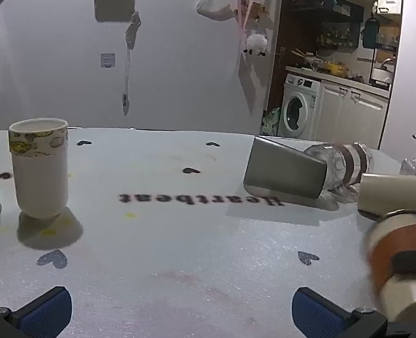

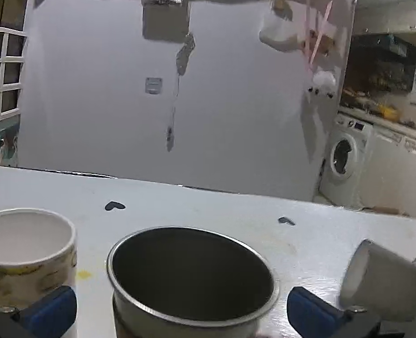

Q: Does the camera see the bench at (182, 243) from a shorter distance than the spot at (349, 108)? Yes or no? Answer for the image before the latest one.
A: Yes
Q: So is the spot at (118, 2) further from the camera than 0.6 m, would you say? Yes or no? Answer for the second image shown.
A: Yes
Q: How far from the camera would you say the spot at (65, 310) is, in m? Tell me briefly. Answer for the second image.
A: Close to 0.113 m.
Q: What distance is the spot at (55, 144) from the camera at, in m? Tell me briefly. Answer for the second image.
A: The spot at (55, 144) sits about 1.051 m away.
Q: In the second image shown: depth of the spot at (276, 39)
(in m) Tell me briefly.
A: Its depth is about 1.030 m.
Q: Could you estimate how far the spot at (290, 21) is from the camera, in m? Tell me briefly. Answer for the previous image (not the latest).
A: Around 3.217 m.
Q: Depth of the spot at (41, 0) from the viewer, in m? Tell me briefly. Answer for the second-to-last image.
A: The depth is 1.001 m.
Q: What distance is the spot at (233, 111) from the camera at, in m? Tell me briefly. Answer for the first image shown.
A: The camera is 1.330 m from the spot at (233, 111).
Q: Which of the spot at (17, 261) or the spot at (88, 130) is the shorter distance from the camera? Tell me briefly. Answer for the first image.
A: The spot at (17, 261) is the nearer one.
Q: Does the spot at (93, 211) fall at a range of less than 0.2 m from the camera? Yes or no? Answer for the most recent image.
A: No
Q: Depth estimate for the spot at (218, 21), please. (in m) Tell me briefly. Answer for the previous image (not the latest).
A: It's 1.189 m away.
